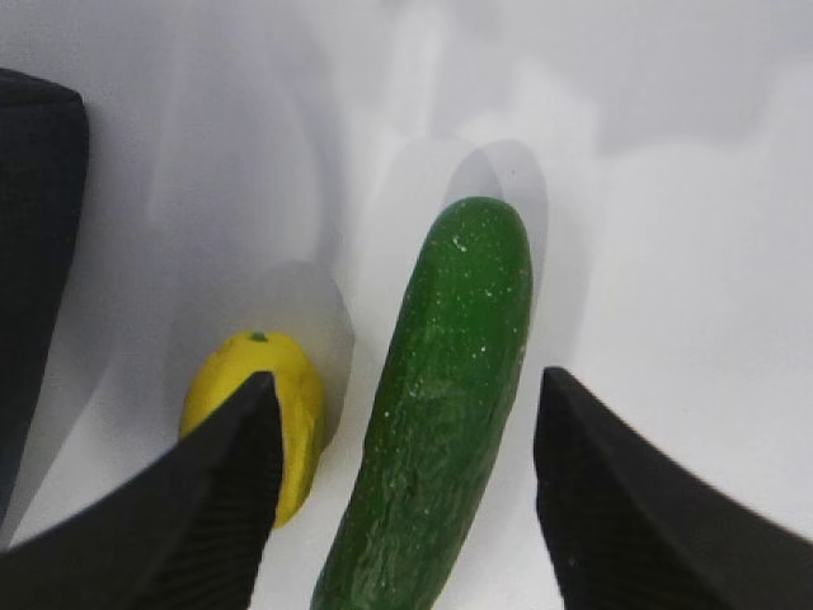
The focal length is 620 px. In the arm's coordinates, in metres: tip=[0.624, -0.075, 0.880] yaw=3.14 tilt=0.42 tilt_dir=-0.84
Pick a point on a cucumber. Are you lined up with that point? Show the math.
Cucumber: at (447, 386)
Spot straight below the gripper: (460, 345)
Error right in the image ≈ -0.004 m
Error up in the image ≈ -0.012 m
Image right, in the arm's axes = (cos(yaw), sin(yaw)) = (cos(3.14), sin(3.14)) = (-1.000, 0.002)
Image up, in the arm's axes = (-sin(yaw), cos(yaw)) = (-0.002, -1.000)
Move = error right · image right + error up · image up = -0.004 · (-1.000, 0.002) + (-0.012) · (-0.002, -1.000) = (0.004, 0.012) m
New position = tip + move = (0.624, -0.075) + (0.004, 0.012) = (0.628, -0.063) m
Distance to move = √(0.004² + 0.012²) = 0.013 m
Lined up (within 0.02 m)? 0.013 < 0.02, so yes
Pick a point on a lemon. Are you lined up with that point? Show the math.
Lemon: at (249, 352)
Spot straight below the gripper: (460, 345)
Error right in the image ≈ -0.074 m
Error up in the image ≈ -0.009 m
Image right, in the arm's axes = (cos(yaw), sin(yaw)) = (cos(3.14), sin(3.14)) = (-1.000, 0.002)
Image up, in the arm's axes = (-sin(yaw), cos(yaw)) = (-0.002, -1.000)
Move = error right · image right + error up · image up = -0.074 · (-1.000, 0.002) + (-0.009) · (-0.002, -1.000) = (0.074, 0.009) m
New position = tip + move = (0.624, -0.075) + (0.074, 0.009) = (0.698, -0.066) m
Distance to move = √(0.074² + 0.009²) = 0.075 m
Lined up (within 0.02 m)? 0.075 ≥ 0.02, so no
